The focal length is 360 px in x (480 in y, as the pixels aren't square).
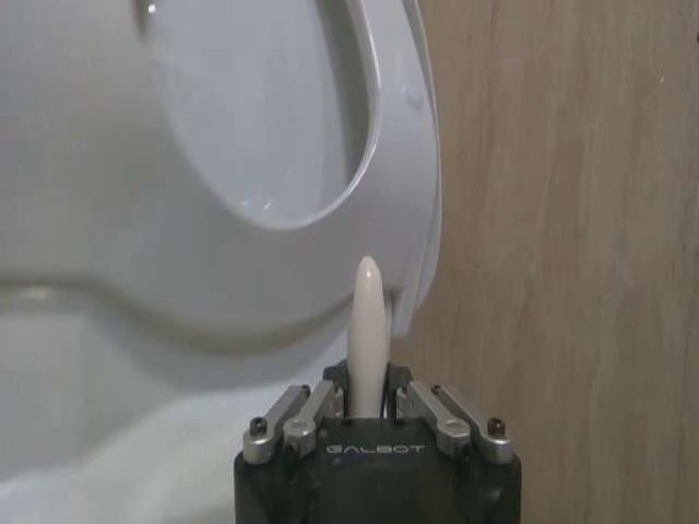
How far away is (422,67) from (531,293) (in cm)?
36.2

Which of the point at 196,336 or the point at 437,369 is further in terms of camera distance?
the point at 437,369

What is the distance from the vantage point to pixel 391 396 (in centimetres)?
18.1

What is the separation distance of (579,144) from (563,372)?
26.6cm

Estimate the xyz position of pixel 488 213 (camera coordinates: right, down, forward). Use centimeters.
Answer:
(25.7, -7.4, 65.7)

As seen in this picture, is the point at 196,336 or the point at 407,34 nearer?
the point at 196,336

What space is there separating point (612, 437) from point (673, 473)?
6.5 cm

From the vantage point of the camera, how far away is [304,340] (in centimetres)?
33.6

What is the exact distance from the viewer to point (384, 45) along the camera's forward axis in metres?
0.343

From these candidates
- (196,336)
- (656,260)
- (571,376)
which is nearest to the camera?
(196,336)

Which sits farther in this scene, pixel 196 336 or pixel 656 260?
pixel 656 260

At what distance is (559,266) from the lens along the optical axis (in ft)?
1.830

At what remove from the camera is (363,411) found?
18.2cm

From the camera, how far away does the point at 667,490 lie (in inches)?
17.61

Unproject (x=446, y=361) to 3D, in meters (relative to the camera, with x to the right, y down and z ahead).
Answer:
(0.191, 0.143, 0.709)

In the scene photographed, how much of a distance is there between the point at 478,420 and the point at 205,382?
0.216m

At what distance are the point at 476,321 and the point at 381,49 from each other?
0.448 metres

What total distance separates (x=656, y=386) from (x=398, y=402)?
0.478 metres

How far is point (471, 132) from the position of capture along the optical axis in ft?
2.267

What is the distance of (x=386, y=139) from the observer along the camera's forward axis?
1.085 ft

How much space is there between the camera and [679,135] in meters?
0.455

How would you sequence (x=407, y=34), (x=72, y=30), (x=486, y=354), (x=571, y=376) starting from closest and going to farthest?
(x=72, y=30)
(x=407, y=34)
(x=571, y=376)
(x=486, y=354)

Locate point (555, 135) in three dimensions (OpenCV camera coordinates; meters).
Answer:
(0.334, -0.159, 0.573)
